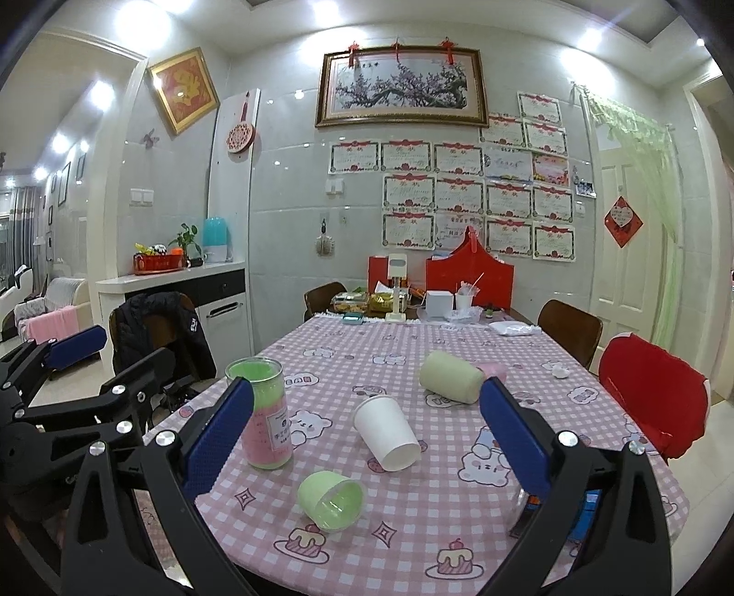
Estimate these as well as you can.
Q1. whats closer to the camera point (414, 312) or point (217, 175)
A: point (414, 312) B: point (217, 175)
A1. A

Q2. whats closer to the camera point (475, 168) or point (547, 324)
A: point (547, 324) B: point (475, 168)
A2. A

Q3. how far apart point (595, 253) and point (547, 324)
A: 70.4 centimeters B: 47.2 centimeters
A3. A

